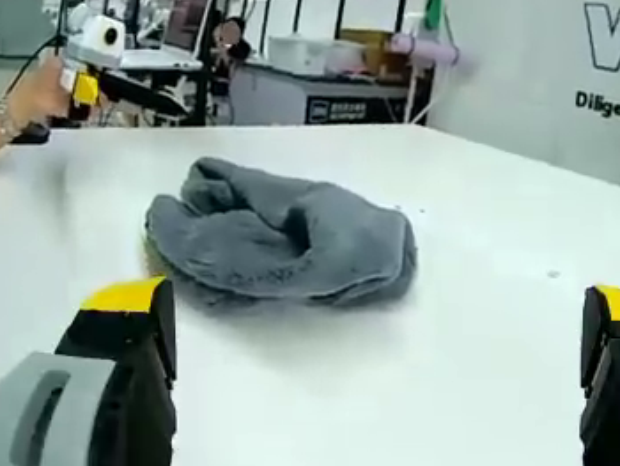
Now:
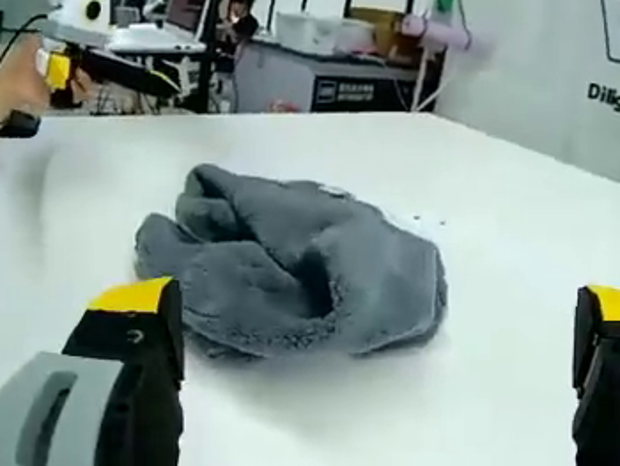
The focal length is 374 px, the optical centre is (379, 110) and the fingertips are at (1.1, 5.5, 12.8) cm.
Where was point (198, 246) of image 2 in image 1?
[200, 217]
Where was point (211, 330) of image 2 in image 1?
[209, 275]
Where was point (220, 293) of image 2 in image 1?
[218, 246]
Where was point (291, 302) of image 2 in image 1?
[278, 250]
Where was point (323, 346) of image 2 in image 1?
[303, 279]
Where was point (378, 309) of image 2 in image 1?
[349, 252]
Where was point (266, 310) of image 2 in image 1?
[257, 257]
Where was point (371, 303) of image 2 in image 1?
[343, 247]
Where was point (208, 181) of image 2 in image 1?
[208, 170]
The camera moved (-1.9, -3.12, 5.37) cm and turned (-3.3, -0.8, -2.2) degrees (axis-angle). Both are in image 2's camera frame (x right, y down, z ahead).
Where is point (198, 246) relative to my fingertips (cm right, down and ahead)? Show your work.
Same point in image 1: (200, 217)
Lens distortion: too large to triangulate
Depth ≈ 23.3 cm
Right of the camera ≈ -13.0 cm
Down from the camera ≈ 9.7 cm
Offset = (right, down, depth) − fingertips = (-13.0, 9.7, 23.3) − (1.1, 5.5, 12.8) = (-14.1, 4.2, 10.5) cm
Between the fingers? no
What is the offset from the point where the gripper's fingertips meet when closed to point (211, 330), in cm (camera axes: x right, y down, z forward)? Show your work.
Same point in image 1: (209, 275)
Lens distortion: too large to triangulate
Depth ≈ 17.4 cm
Right of the camera ≈ -9.8 cm
Down from the camera ≈ 12.8 cm
Offset = (right, down, depth) − fingertips = (-9.8, 12.8, 17.4) − (1.1, 5.5, 12.8) = (-10.9, 7.3, 4.6) cm
Between the fingers? no
